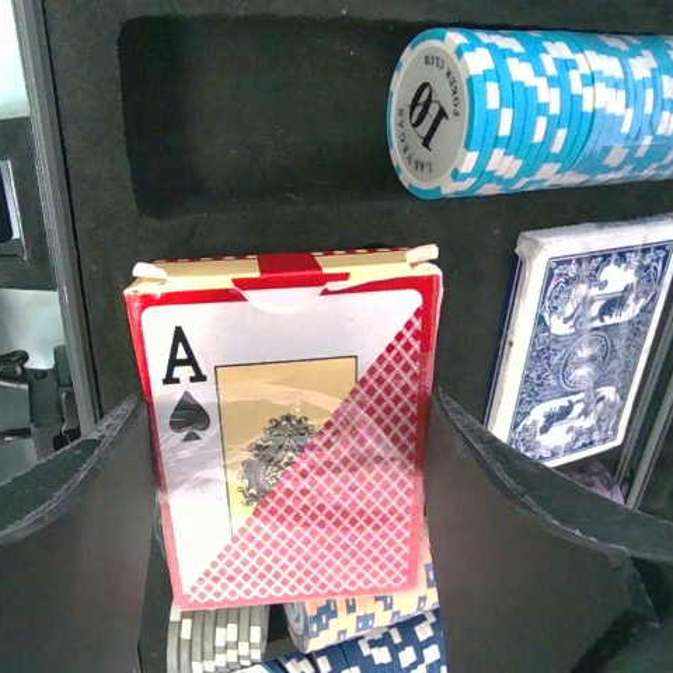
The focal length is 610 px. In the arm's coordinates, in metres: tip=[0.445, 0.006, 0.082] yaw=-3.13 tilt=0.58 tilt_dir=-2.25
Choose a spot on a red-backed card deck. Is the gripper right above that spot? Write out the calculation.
Red-backed card deck: at (283, 340)
Going straight down, the gripper lands at: (293, 405)
Error right in the image ≈ -0.007 m
Error up in the image ≈ 0.024 m
Image right, in the arm's axes = (cos(yaw), sin(yaw)) = (cos(-3.13), sin(-3.13)) = (-1.000, -0.012)
Image up, in the arm's axes = (-sin(yaw), cos(yaw)) = (0.012, -1.000)
Move = error right · image right + error up · image up = -0.007 · (-1.000, -0.012) + 0.024 · (0.012, -1.000) = (0.007, -0.024) m
Target = tip + move = (0.445, 0.006) + (0.007, -0.024) = (0.452, -0.018) m
Length of the move = √(0.007² + (-0.024)²) = 0.025 m
Lined up (within 0.02 m)? 0.025 ≥ 0.02, so no
